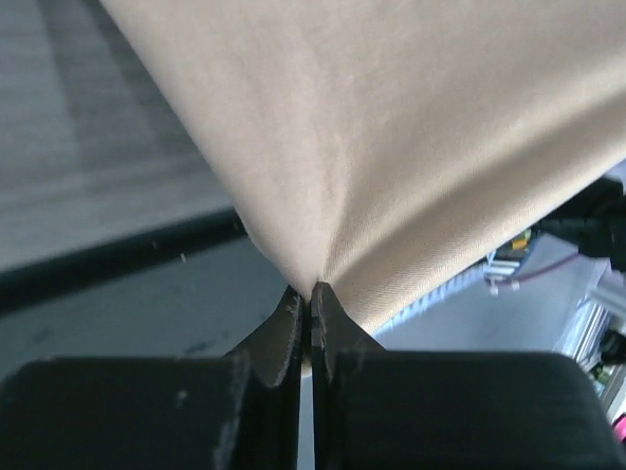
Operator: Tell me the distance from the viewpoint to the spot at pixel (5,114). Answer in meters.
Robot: roughly 0.147 meters
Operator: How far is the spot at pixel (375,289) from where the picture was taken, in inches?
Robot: roughly 6.1 inches
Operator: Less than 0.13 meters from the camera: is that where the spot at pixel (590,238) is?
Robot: nope
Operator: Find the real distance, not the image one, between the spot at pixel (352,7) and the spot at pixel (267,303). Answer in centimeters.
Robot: roughly 16.4 centimeters
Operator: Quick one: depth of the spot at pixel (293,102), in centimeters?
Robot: roughly 17.3 centimeters
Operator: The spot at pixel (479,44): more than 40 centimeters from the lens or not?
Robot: nope
